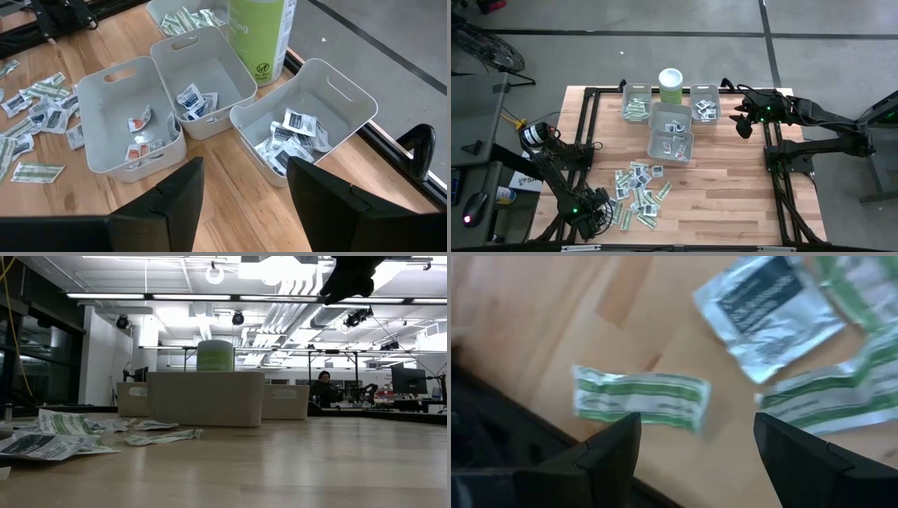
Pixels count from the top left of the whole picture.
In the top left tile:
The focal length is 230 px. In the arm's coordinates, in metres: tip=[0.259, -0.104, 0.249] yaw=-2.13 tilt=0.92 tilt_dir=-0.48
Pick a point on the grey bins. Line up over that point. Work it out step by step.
Grey bins: at (208, 83)
Where the gripper would land: (252, 231)
Error right in the image ≈ -0.074 m
Error up in the image ≈ 0.279 m
Image right, in the arm's axes = (cos(yaw), sin(yaw)) = (cos(-2.13), sin(-2.13)) = (-0.531, -0.848)
Image up, in the arm's axes = (-sin(yaw), cos(yaw)) = (0.848, -0.531)
Move = error right · image right + error up · image up = -0.074 · (-0.531, -0.848) + 0.279 · (0.848, -0.531) = (0.276, -0.085) m
Target = tip + move = (0.259, -0.104) + (0.276, -0.085) = (0.535, -0.189) m
Length of the move = √(0.276² + (-0.085)²) = 0.289 m
Lined up already (within 0.02 m)? 0.289 ≥ 0.02, so no
